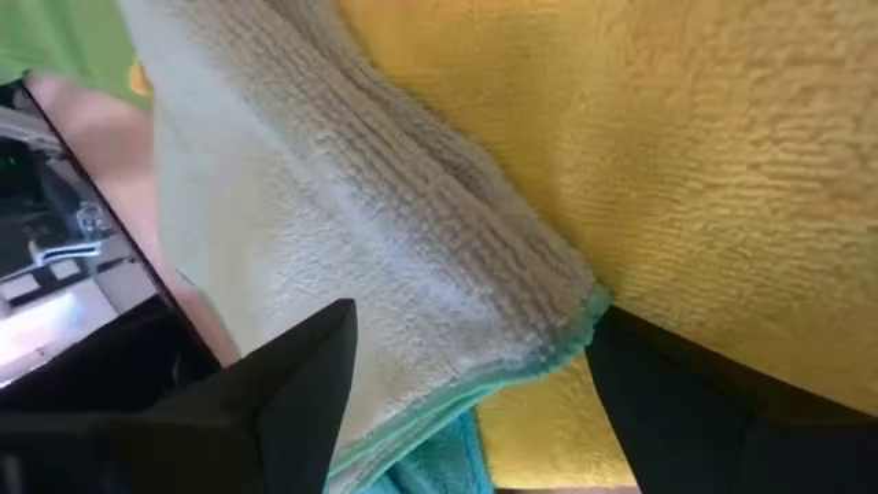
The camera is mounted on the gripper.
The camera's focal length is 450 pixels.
L/R offset to the yellow towel near (x=672, y=117) from the tips? No need to be exact. Answer in a sentence.
Answer: Laterally, the yellow towel near (x=672, y=117) lies away from the gripper tips by 3 centimeters right.
The gripper tips — how far from the teal towel near (x=443, y=468)? No need to be exact. Answer in a sentence.
Answer: The teal towel near (x=443, y=468) is located 10 centimeters from the end effector's fingertips.
What's the camera's distance to the yellow towel near (x=672, y=117)? No need to be exact. Answer in a sentence.
Answer: The estimated depth of the yellow towel near (x=672, y=117) from the camera is 7 centimeters.
The yellow towel near (x=672, y=117) relative to the end effector axis, up/down, as seen from the wrist camera? No need to be exact. Answer in a sentence.
Answer: The up/down offset of the yellow towel near (x=672, y=117) from the tool axis, in the tool frame, is 5 centimeters up.
